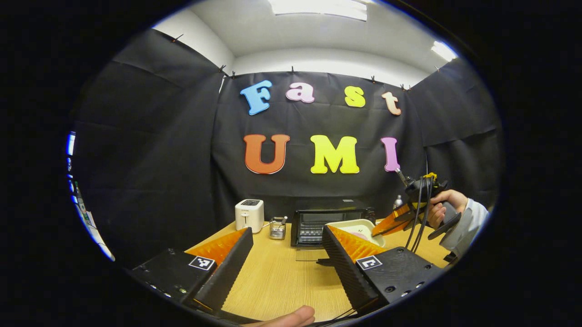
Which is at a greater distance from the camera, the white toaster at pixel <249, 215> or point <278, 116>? point <278, 116>
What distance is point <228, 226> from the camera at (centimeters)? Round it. 64 cm
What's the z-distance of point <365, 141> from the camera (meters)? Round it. 0.92 m
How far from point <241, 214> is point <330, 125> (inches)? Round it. 34 in
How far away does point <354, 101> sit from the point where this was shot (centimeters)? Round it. 98 cm
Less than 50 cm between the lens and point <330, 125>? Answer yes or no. no
